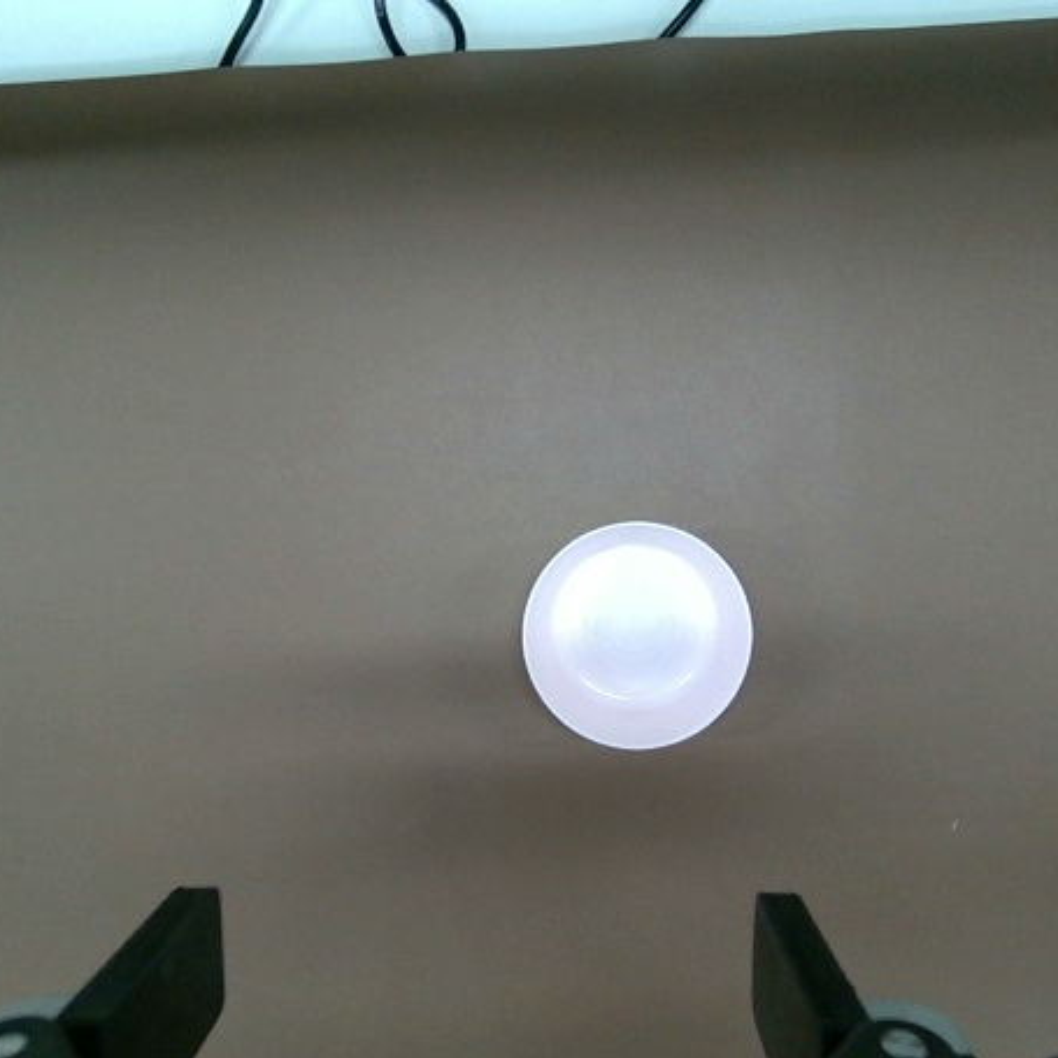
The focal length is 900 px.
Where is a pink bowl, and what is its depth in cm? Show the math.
Location: (635, 635)
Opposite edges: (522, 635), (752, 635)
Size in pixels = 752 - 522 = 230 px
Physical size: about 13.3 cm
Distance from the camera = focal length * physical size / size in pixels = 900 * 13.3 / 230 = 52.0 cm
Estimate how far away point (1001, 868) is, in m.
0.523
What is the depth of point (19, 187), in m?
0.535
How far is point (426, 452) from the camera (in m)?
0.526
